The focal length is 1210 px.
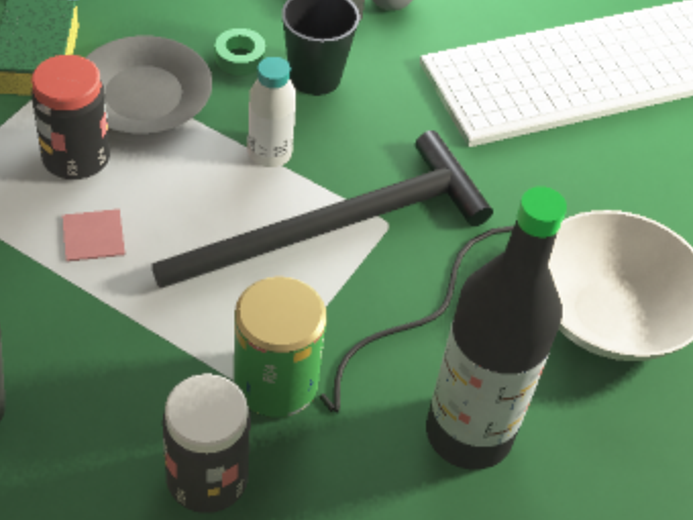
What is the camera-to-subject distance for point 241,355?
3.236 ft

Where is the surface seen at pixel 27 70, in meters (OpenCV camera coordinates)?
(-0.325, -0.193, 1.217)

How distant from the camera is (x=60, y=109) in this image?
110.0 cm

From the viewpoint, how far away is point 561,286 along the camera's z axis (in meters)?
1.14

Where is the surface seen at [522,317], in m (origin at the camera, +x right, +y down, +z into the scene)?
(0.125, 0.040, 0.866)

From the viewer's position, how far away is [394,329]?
109.9 cm

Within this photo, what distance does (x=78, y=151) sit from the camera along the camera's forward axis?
1.14 metres

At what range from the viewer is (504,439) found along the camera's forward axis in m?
0.99

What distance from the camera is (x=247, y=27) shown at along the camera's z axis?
1337 millimetres

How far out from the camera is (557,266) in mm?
1142

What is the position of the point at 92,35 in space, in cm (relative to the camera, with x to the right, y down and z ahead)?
(-27.7, -24.5, 130.9)

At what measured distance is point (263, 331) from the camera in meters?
0.96
